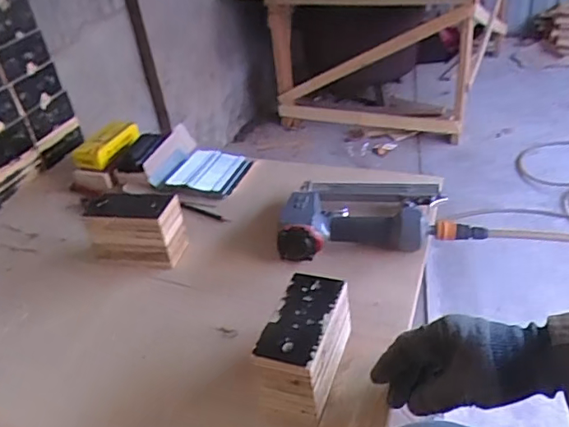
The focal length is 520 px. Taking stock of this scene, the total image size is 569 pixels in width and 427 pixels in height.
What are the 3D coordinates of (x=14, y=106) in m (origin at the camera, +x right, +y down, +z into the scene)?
(-0.450, -0.179, 0.872)

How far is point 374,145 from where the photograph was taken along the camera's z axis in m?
1.757

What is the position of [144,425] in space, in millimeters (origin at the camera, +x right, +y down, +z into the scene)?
(-141, 215, 528)

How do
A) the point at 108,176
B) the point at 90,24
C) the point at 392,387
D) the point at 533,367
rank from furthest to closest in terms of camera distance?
the point at 90,24 > the point at 108,176 > the point at 392,387 > the point at 533,367

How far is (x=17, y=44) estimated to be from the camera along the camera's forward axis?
0.869 meters

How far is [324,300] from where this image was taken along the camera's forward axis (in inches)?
20.48

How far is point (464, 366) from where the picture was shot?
0.434 metres

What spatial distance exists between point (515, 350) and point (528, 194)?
1283 mm

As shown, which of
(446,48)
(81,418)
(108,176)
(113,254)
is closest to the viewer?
(81,418)

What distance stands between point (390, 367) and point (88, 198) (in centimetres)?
57.2

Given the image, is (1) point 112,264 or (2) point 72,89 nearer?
(1) point 112,264

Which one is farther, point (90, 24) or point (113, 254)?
point (90, 24)

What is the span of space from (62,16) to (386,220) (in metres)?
0.954

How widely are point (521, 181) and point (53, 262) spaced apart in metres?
1.384

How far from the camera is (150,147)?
90.6 centimetres

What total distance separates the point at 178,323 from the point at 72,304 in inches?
6.08

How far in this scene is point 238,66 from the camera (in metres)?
1.780

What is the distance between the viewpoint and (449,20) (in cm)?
155.6

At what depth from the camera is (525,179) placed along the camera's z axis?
1.638 m

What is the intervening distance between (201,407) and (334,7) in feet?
3.839

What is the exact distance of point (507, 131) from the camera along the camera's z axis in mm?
1773

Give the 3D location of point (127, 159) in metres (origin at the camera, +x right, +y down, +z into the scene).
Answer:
(-0.257, -0.088, 0.855)

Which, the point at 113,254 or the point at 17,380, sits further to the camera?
the point at 113,254
